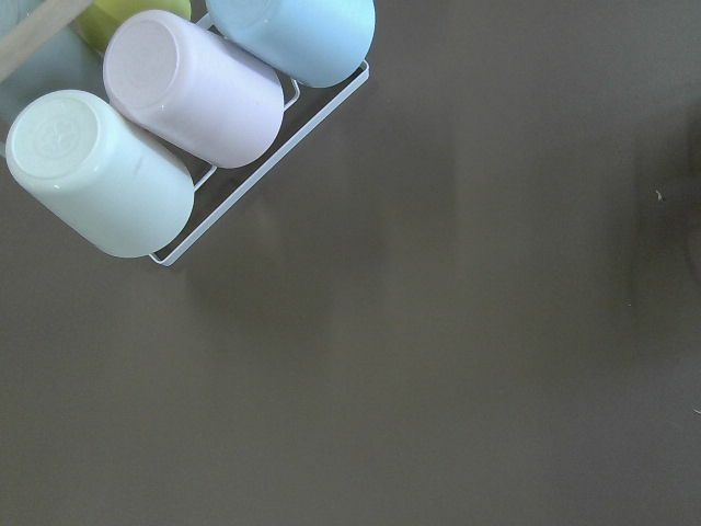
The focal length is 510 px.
<question>From where the camera sits, does the spot at pixel <375, 473> lie nearer than the spot at pixel <280, 60>?</question>
<answer>no</answer>
<question>What's the distance to the spot at pixel <595, 94> from the camera position, in cm?</question>
<answer>40.4 cm</answer>
<question>Estimate how far from the lens the spot at pixel <208, 487> is. I need it in cm.</question>
<answer>37.0 cm</answer>
<question>Let me check the distance from the spot at pixel <99, 407> to the spot at pixel <544, 282>. I need it in cm.</question>
<answer>34.8 cm</answer>
<question>The spot at pixel <99, 407> is how far from the camera, in cm?</question>
<answer>38.2 cm</answer>
<question>What depth would a depth sensor at the camera report for the spot at pixel <57, 415>, in cm?</question>
<answer>38.2 cm</answer>
